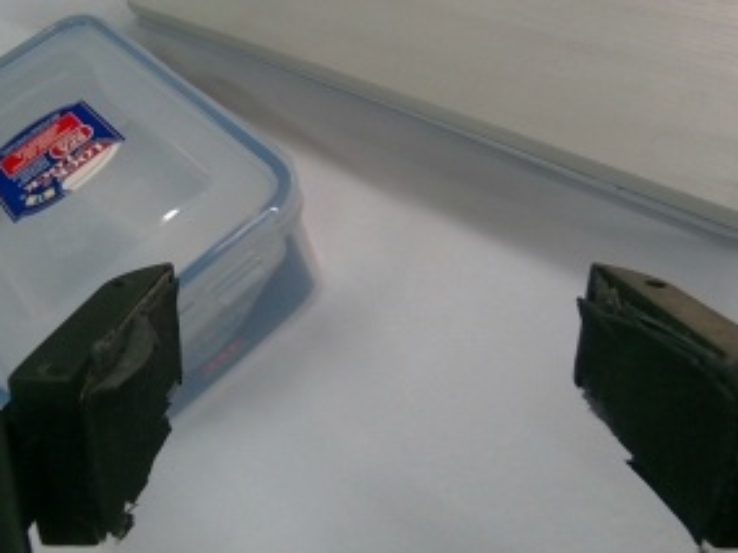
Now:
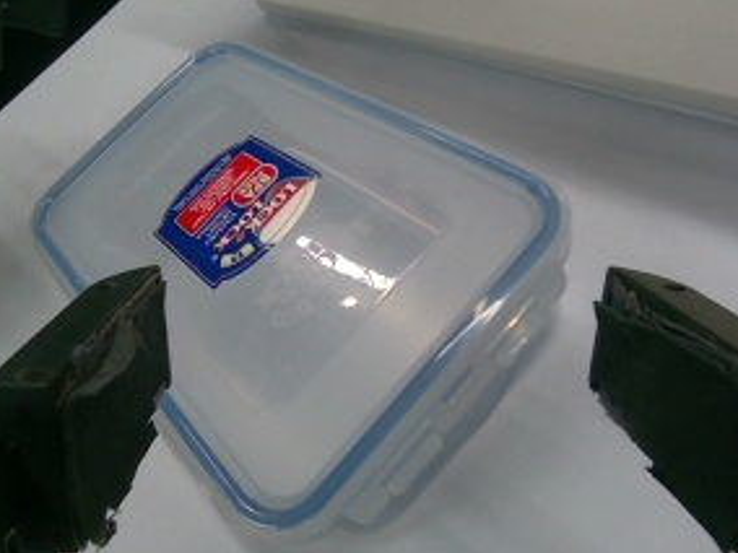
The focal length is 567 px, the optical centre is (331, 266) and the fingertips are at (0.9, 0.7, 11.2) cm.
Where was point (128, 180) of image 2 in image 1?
out of view
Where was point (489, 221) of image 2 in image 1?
[237, 187]
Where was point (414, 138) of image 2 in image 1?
[204, 119]
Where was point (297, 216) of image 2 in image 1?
[96, 171]
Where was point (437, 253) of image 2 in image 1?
[191, 210]
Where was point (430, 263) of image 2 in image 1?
[184, 218]
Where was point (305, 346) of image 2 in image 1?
[73, 274]
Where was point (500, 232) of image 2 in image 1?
[244, 196]
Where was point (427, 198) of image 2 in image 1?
[198, 166]
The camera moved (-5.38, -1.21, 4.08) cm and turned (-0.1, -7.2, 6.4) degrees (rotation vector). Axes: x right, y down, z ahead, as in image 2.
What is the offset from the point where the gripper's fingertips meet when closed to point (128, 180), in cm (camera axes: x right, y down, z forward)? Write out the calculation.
Match in image 1: out of view, so can't triangulate
Depth by eye ≈ 22.9 cm
Right of the camera = (x - centre x) · depth / focal length = (128 - 331) · 22.9 / 567 = -8.2 cm
Down from the camera = (y - centre y) · depth / focal length = (180 - 266) · 22.9 / 567 = -3.5 cm
Offset = (right, down, depth) - fingertips = (-8.2, -3.5, 22.9) - (0.9, 0.7, 11.2) = (-9.1, -4.2, 11.7) cm
Would the fingertips close on that exact spot? no
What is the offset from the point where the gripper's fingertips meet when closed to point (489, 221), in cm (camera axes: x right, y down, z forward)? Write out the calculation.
Match in image 1: (237, 187)
Lens distortion: small
Corrected for the turn = (237, 187) rotated by (0.1, 7.2, -6.4) degrees = (301, 194)
Parallax in x = 301 - 489 = -188 px
Pixels from centre = 301 - 331 = -30 px
Depth = (focal length · move right - pixels from centre · move ahead) / parallax = (567 · (-5.38) - (-30) · 4.08) / (-188) = (-3050.46 - (-122.4)) / (-188) = -2928.06 / (-188) = 15.6 cm
Right of the camera = (x - centre x) · depth / focal length = (489 - 331) · 15.6 / 567 = 4.3 cm
Down from the camera = (y - centre y) · depth / focal length = (221 - 266) · 15.6 / 567 = -1.2 cm
Offset = (right, down, depth) - fingertips = (4.3, -1.2, 15.6) - (0.9, 0.7, 11.2) = (3.4, -1.9, 4.4) cm
Would the fingertips close on that exact spot? no
